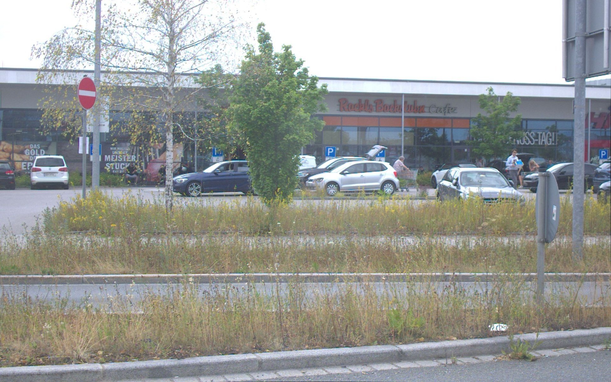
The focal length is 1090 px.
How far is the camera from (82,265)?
14.1m

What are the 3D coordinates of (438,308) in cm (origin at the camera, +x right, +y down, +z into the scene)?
(101, 91, 821)

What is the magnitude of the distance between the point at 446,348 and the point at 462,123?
65.1 meters

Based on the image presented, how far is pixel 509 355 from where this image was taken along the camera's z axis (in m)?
8.02

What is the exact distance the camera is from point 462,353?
309 inches

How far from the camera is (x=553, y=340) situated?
27.2 ft

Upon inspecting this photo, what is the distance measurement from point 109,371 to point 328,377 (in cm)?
144

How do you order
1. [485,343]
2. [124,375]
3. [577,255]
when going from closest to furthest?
[124,375] < [485,343] < [577,255]

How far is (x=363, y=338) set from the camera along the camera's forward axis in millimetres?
7788

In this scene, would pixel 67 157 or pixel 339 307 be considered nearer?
pixel 339 307

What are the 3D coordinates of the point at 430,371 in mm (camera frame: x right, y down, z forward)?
(886, 1280, 7609)

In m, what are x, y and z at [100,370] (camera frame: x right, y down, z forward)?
(-1.30, 1.16, 6.97)

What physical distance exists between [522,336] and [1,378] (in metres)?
3.90

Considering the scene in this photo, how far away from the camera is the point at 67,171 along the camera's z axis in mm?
54022

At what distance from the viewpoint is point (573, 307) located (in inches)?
348

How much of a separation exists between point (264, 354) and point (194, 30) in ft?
49.3

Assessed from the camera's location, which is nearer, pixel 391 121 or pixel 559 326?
pixel 559 326

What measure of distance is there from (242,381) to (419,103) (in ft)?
213

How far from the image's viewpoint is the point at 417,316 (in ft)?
26.7

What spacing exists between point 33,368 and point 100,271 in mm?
6445

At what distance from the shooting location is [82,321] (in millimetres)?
8476

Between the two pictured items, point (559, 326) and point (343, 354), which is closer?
point (343, 354)

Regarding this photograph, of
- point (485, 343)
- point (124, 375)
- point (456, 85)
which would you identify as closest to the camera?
point (124, 375)
